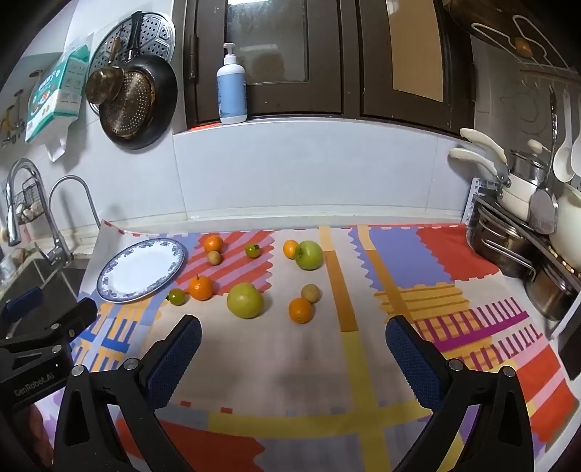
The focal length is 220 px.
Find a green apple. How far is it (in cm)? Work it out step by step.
Position in the image: (309, 253)
Endpoints: (309, 240), (309, 269)
Apparent span = 269 - 240 = 29 px
Real span ~ 4.9 cm
Depth = focal length * real span / apparent span = 220 * 4.9 / 29 = 37.2 cm
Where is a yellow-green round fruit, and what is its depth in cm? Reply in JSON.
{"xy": [176, 297], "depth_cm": 30.3}
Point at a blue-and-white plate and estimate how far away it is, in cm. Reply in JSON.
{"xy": [148, 264], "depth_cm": 39.5}
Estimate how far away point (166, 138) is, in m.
0.372
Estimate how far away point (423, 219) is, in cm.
47.1
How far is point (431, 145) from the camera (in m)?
0.384
